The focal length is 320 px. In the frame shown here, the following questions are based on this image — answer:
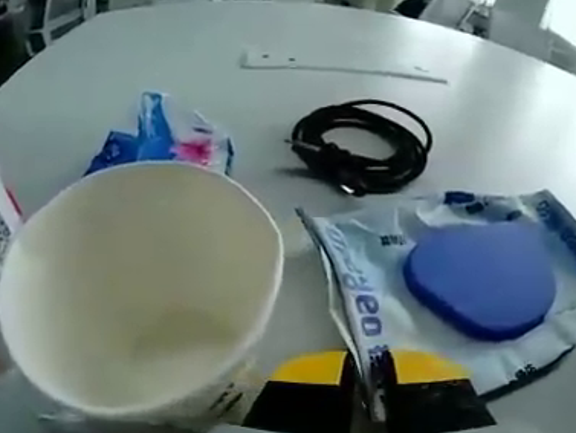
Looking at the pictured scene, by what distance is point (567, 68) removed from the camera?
1.55 metres

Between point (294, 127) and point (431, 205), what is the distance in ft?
0.40

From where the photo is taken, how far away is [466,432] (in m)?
0.05

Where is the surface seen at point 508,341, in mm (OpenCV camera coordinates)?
(107, 65, 126)

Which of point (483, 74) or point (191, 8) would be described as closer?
point (483, 74)

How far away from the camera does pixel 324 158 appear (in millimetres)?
207

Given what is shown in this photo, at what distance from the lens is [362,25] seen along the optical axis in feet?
2.01

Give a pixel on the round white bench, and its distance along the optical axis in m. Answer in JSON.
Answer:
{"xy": [511, 113], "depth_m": 0.359}

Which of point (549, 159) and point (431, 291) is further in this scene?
point (549, 159)

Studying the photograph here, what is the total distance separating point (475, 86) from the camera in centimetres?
41.5

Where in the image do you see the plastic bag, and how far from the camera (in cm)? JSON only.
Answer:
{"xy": [480, 289], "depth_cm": 14.3}

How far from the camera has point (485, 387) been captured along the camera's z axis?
107 millimetres

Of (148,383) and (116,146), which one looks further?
(116,146)

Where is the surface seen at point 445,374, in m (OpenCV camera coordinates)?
(0.047, 0.050, 0.084)

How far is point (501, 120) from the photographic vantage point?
1.100ft

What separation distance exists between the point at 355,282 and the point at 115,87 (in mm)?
332

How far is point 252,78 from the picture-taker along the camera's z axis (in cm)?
32.9

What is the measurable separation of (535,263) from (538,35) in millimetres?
1654

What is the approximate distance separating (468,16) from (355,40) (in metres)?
2.23
